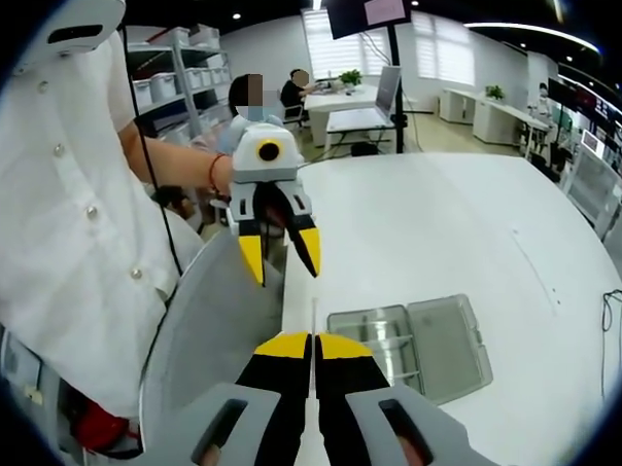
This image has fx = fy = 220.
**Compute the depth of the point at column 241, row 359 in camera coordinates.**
The camera is 11 inches from the point at column 241, row 359.

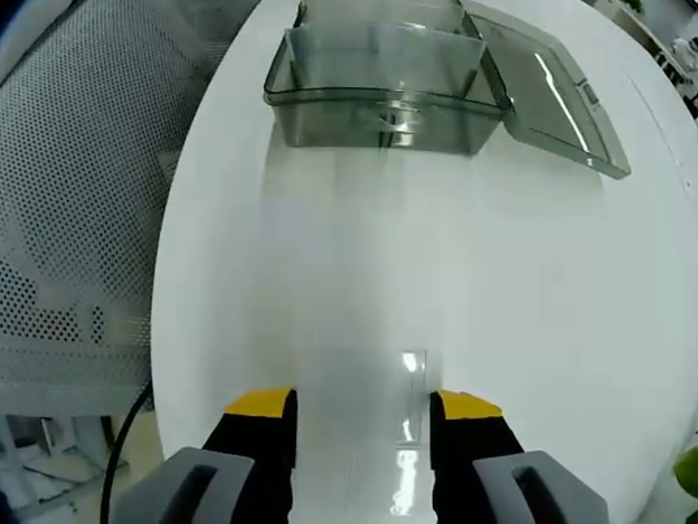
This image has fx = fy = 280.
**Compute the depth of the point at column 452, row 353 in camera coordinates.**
The camera is 5 inches from the point at column 452, row 353.

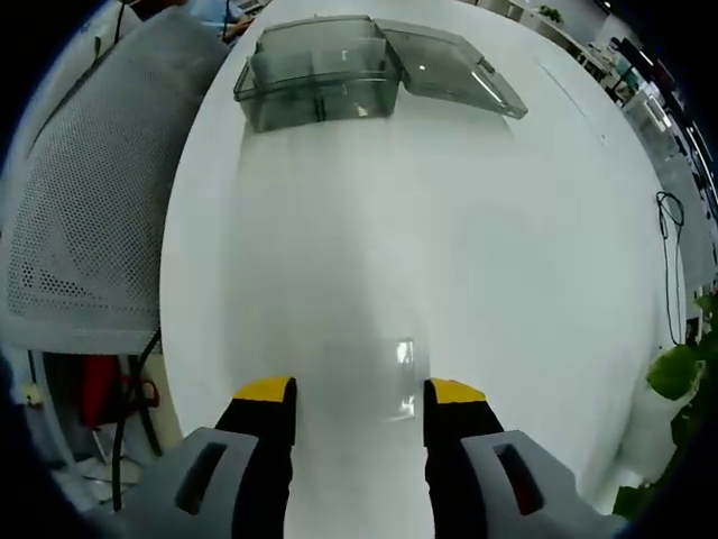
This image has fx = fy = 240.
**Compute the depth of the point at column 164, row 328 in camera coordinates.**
The camera is 5 inches from the point at column 164, row 328.

